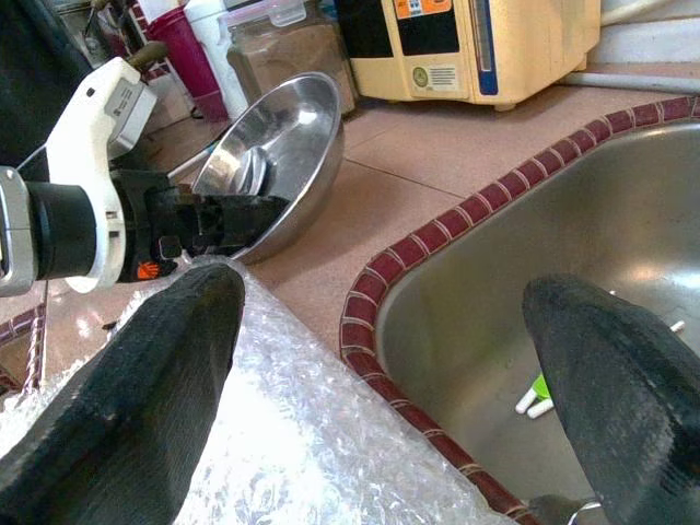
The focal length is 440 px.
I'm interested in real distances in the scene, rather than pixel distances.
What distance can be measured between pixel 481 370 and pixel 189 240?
9.11 inches

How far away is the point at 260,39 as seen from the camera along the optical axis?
0.450 meters

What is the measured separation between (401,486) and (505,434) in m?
0.239

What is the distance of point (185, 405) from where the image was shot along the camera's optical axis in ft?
0.230

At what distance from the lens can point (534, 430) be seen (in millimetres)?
312

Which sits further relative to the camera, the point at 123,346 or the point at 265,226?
the point at 265,226

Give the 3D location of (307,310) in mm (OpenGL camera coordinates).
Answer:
(-22, -29, -244)

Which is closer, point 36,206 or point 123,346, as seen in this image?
point 123,346

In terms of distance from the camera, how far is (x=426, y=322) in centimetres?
27.9

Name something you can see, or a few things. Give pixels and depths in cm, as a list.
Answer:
- tilted bowl [284,141]: 36.3 cm

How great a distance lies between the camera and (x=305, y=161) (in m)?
0.337

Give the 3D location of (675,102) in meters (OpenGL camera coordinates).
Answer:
(0.245, 0.116, -0.326)

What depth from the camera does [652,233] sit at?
35.0cm

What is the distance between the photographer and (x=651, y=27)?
38.4 cm

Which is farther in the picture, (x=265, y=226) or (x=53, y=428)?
(x=265, y=226)

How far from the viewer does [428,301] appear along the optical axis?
0.910 ft

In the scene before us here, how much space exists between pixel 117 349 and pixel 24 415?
0.179 meters

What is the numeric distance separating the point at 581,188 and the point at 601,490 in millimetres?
305
